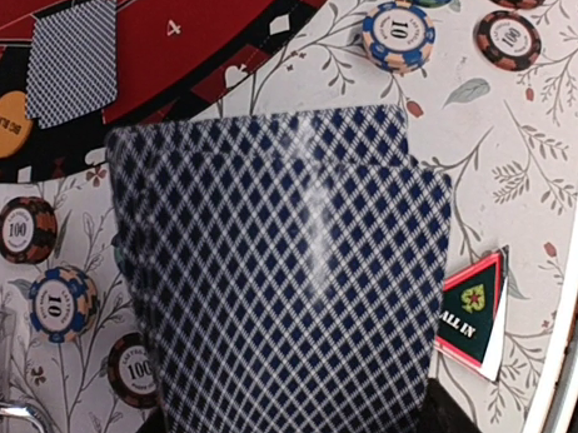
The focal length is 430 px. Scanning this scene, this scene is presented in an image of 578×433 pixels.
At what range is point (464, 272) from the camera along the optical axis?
193 mm

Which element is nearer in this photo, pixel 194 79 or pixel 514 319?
pixel 514 319

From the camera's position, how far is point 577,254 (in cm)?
19.3

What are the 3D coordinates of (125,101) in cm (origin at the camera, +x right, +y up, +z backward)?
(-9.8, 6.7, -23.6)

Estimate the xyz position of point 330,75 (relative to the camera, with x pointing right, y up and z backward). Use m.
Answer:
(0.023, 0.077, -0.223)

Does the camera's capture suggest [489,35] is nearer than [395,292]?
No

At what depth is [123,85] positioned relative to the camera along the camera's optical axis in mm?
239

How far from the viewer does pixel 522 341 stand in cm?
18.6

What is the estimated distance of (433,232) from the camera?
0.068 metres

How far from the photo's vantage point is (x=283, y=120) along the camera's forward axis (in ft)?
0.213

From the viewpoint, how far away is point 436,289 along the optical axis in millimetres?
70

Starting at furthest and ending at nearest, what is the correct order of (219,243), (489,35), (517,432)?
1. (489,35)
2. (517,432)
3. (219,243)

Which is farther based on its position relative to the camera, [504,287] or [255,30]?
[255,30]

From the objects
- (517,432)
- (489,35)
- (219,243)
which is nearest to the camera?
(219,243)

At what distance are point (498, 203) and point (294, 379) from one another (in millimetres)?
170

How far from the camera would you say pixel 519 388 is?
181 mm

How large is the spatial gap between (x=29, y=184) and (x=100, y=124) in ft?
0.209

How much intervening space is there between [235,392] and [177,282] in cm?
2.2

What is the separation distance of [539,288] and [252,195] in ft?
0.614

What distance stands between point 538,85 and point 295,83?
0.459 feet

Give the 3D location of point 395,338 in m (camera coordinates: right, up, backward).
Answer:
(0.018, -0.021, -0.071)

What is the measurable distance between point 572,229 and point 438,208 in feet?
0.576

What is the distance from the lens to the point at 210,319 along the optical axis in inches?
2.56
